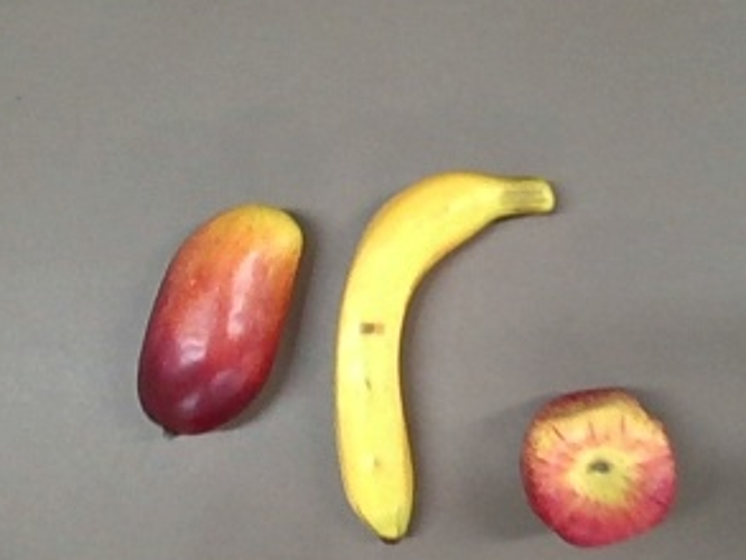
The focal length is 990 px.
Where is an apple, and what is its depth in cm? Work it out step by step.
Pixel: (599, 462)
Edge pixels: (598, 390), (598, 546)
Span in the image = 546 - 390 = 156 px
Real span ≈ 7.0 cm
Distance = focal length × real span / span in the image = 990 × 7.0 / 156 = 44.4 cm
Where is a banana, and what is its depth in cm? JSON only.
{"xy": [439, 212], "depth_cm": 47.9}
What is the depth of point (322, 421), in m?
0.52
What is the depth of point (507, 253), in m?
0.50
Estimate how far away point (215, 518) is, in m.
0.53
